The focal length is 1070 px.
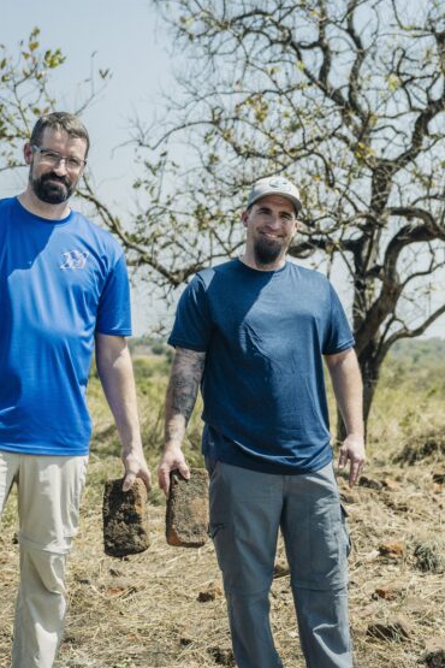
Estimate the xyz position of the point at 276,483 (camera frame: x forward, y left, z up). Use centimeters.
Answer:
(424, -21, -58)

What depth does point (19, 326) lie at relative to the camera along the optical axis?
3.79 metres

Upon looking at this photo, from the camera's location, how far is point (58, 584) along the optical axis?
3960 millimetres

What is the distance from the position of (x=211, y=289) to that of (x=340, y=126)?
6.40 meters

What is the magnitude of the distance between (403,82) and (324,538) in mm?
7265

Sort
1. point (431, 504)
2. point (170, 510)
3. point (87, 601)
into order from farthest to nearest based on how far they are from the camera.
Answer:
1. point (431, 504)
2. point (87, 601)
3. point (170, 510)

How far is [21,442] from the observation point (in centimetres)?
378

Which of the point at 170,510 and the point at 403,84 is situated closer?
the point at 170,510

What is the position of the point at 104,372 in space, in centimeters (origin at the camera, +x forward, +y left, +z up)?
(415, 45, -15)

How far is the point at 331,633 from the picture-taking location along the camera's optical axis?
4.31m

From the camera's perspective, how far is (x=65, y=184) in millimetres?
3904

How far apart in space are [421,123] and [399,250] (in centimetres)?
135

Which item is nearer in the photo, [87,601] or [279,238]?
[279,238]

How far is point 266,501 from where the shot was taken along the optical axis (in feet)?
13.9

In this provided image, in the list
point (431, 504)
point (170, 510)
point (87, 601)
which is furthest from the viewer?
point (431, 504)

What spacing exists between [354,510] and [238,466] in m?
3.47

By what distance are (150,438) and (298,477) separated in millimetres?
7692

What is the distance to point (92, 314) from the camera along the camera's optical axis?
4.02m

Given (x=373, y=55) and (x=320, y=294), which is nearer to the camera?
(x=320, y=294)

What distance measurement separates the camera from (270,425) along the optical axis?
418 centimetres

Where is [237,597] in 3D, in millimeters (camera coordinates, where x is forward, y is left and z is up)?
(4238, -61, -1019)

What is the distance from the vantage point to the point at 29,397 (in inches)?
149

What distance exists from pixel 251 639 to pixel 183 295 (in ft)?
4.48
